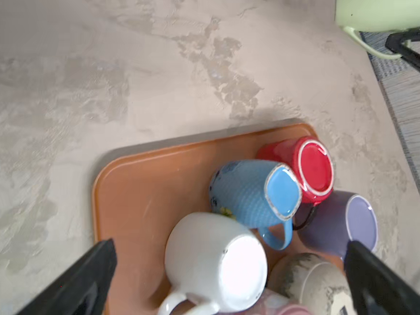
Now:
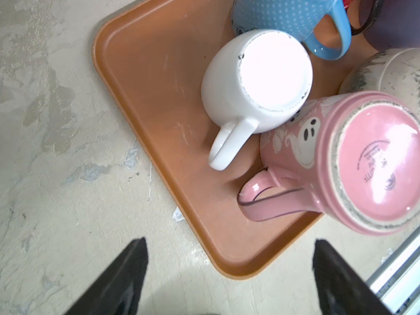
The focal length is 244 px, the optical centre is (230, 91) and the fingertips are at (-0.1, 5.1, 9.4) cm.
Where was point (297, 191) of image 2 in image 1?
out of view
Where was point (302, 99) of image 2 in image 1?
[256, 299]
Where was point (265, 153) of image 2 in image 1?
out of view
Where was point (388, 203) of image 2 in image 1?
out of view
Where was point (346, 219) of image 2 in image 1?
out of view
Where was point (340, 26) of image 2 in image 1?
[286, 230]
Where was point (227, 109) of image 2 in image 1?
[191, 280]
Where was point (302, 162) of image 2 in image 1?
out of view
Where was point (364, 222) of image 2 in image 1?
out of view
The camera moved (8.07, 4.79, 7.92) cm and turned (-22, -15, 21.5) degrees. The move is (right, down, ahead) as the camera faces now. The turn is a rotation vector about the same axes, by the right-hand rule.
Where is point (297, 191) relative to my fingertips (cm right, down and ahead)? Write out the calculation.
Match in image 1: out of view, so can't triangulate
Depth: about 17.0 cm
Right of the camera: about 4.7 cm
Down from the camera: about 6.5 cm
From the fingertips = (right, down, depth) - fingertips = (4.7, 6.5, 17.0) - (-0.1, 5.1, 9.4) = (4.8, 1.4, 7.6) cm
Between the fingers? no
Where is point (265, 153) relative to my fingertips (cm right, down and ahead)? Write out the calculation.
Match in image 1: out of view, so can't triangulate
Depth: about 24.1 cm
Right of the camera: about 3.5 cm
Down from the camera: about 5.8 cm
From the fingertips = (right, down, depth) - fingertips = (3.5, 5.8, 24.1) - (-0.1, 5.1, 9.4) = (3.6, 0.7, 14.7) cm
Between the fingers? no
